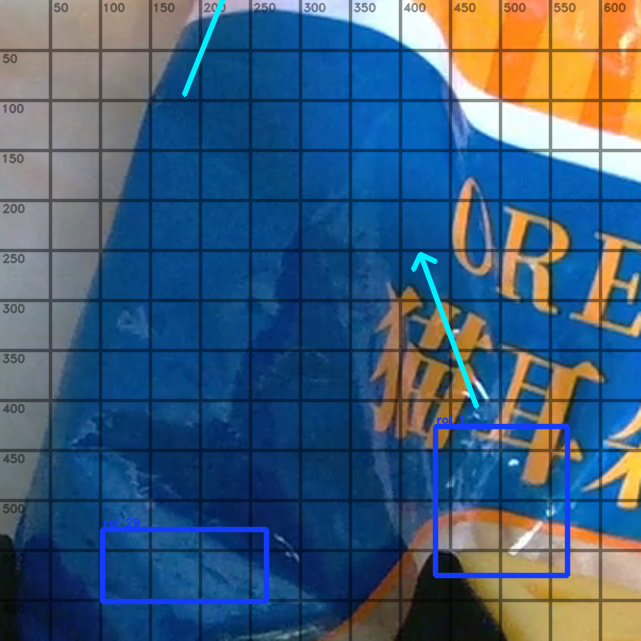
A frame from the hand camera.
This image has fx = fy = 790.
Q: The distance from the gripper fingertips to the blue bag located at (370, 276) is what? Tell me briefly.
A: I'd put it at 3.8 centimeters.
